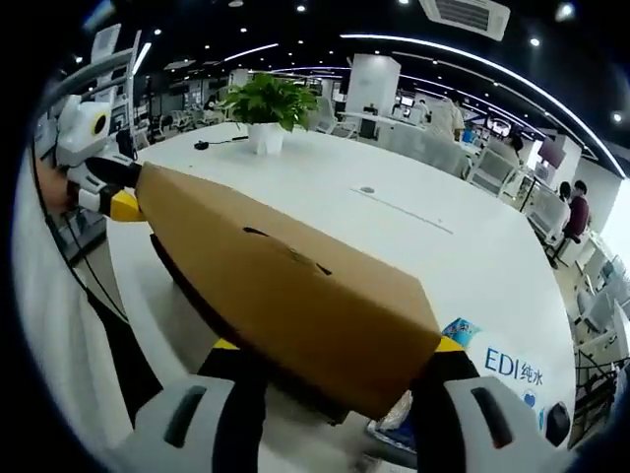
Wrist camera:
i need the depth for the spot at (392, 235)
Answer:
Approximately 16.2 inches
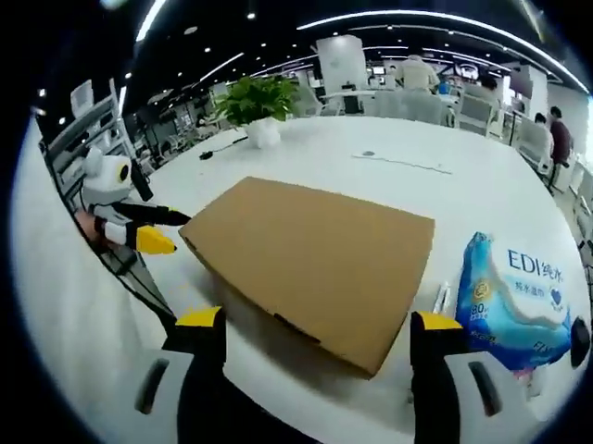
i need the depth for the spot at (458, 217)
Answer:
Approximately 11.3 inches
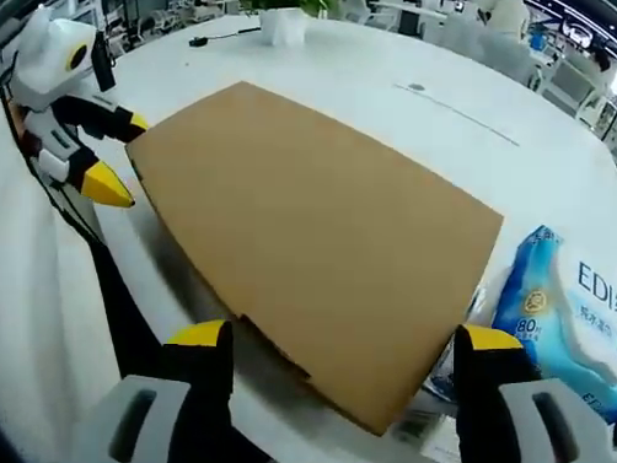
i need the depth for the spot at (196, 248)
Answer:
Approximately 5.1 inches
